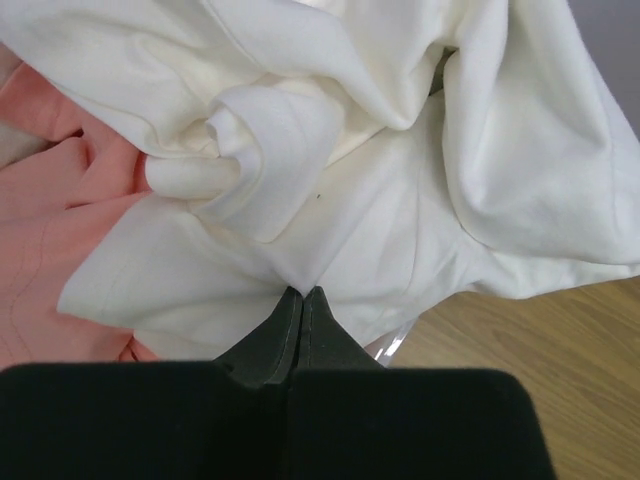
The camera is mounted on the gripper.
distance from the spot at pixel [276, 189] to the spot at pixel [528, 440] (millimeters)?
118 mm
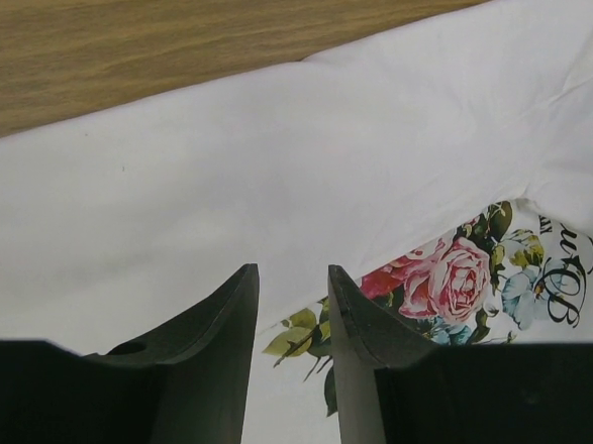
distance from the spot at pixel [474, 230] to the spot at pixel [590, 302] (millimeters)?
147 mm
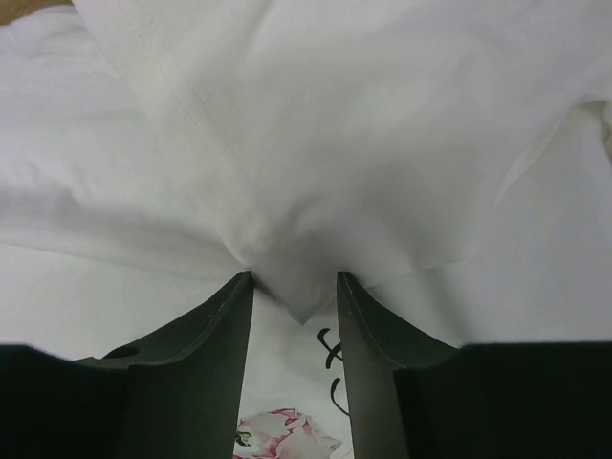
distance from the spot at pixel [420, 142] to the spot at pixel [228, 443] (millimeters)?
117 mm
